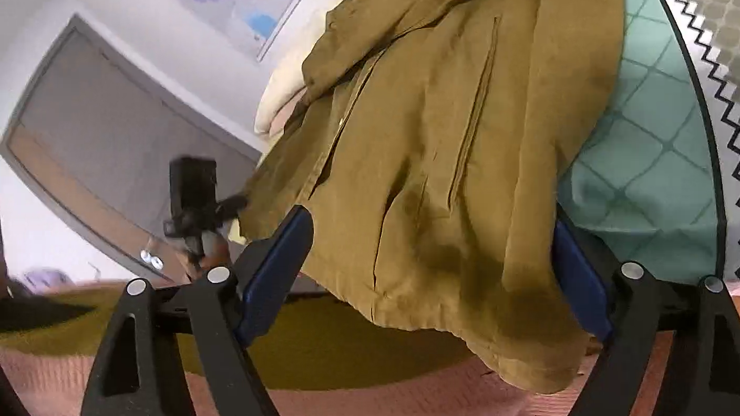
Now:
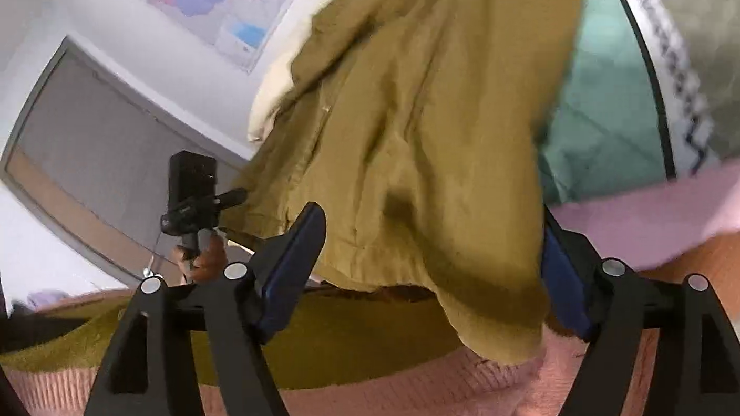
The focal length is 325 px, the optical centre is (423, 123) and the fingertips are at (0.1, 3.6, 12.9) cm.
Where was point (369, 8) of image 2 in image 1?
[390, 18]
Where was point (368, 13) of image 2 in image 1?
[389, 24]
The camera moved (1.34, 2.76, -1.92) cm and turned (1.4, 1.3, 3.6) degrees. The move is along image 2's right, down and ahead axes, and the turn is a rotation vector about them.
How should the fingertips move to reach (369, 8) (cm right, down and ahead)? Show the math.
Match in image 1: (390, 18)
Lens distortion: too large to triangulate
Estimated depth ≈ 32.2 cm
Right of the camera ≈ -5.7 cm
Down from the camera ≈ -12.1 cm
From the fingertips = (right, down, depth) - fingertips = (-5.7, -12.1, 32.2) - (0.1, 3.6, 12.9) = (-5.8, -15.7, 19.3) cm
If I closed now, would that point be between the fingertips? no
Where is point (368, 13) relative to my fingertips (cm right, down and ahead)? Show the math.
Match in image 1: (389, 24)
Lens distortion: too large to triangulate
Estimated depth ≈ 32.5 cm
Right of the camera ≈ -5.9 cm
Down from the camera ≈ -11.6 cm
From the fingertips = (right, down, depth) - fingertips = (-5.9, -11.6, 32.5) - (0.1, 3.6, 12.9) = (-6.0, -15.2, 19.6) cm
If I closed now, would that point be between the fingertips? no
